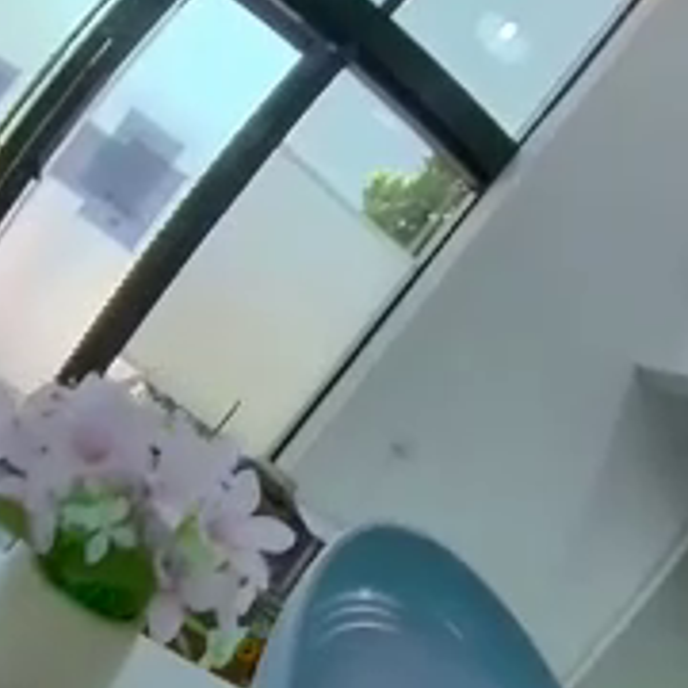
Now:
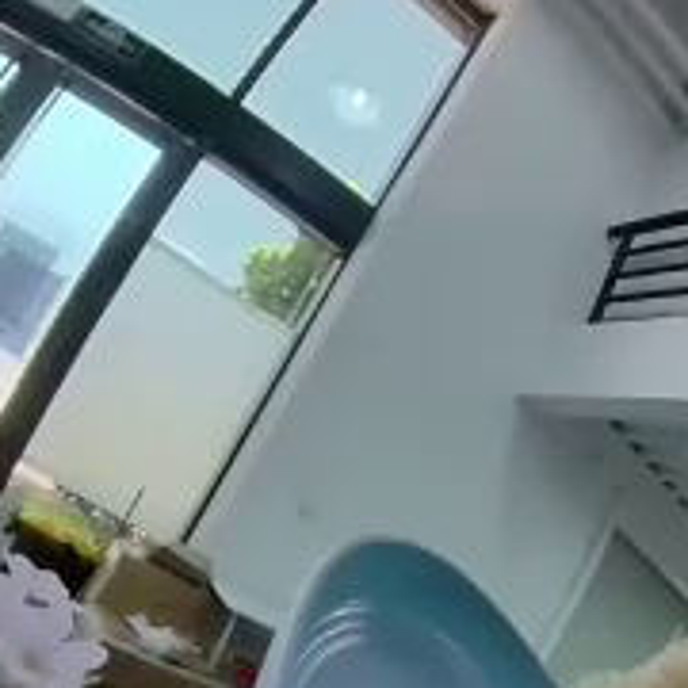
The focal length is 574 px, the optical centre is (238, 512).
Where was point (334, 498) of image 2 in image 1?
[430, 441]
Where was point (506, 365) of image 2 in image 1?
[630, 332]
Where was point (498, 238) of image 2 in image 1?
[642, 199]
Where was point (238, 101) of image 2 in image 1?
[388, 13]
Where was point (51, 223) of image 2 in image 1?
[179, 117]
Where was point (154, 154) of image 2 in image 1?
[294, 57]
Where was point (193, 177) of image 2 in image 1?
[331, 86]
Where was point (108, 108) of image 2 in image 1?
[252, 4]
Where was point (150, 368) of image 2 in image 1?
[263, 279]
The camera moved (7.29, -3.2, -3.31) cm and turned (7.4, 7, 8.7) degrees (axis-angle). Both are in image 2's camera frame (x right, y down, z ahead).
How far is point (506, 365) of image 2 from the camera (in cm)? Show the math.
Same point in image 1: (630, 332)
Lens distortion: too large to triangulate
Depth ≈ 281.1 cm
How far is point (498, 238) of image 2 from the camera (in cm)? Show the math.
Same point in image 1: (642, 199)
Lens distortion: too large to triangulate
Depth ≈ 269.1 cm
